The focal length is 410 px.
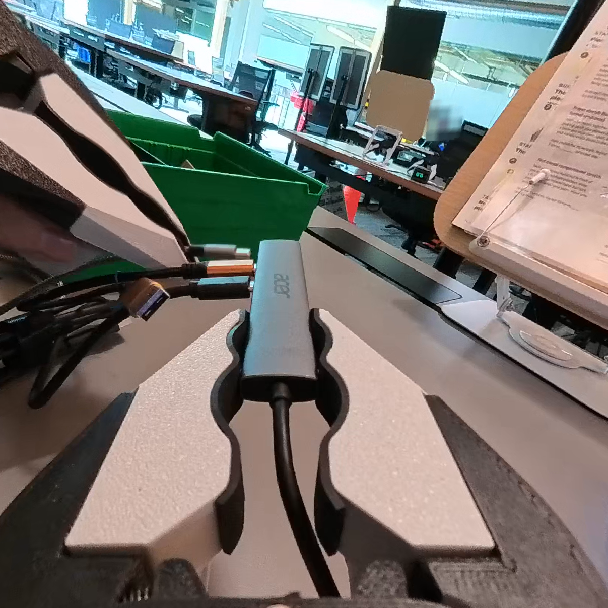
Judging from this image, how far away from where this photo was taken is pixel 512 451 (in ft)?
1.008

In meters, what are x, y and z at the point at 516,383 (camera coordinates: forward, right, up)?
(0.418, 0.213, -0.083)

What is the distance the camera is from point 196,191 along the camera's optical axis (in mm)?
342

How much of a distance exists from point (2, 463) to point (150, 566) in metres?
0.162

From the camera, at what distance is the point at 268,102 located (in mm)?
5128

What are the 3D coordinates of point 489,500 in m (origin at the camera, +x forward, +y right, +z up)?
(0.069, 0.032, -0.034)

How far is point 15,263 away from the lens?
1.017 ft

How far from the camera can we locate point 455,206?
1.550ft

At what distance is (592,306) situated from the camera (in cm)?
37.7

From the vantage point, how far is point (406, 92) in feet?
6.430

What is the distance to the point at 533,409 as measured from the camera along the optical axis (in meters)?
0.376

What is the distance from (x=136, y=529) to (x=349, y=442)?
0.137 feet

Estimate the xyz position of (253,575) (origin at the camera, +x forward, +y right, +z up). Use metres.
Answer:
(0.162, -0.022, -0.117)

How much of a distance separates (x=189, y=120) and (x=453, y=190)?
3.913 meters

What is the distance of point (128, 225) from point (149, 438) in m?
0.119

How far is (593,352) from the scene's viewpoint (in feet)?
6.511
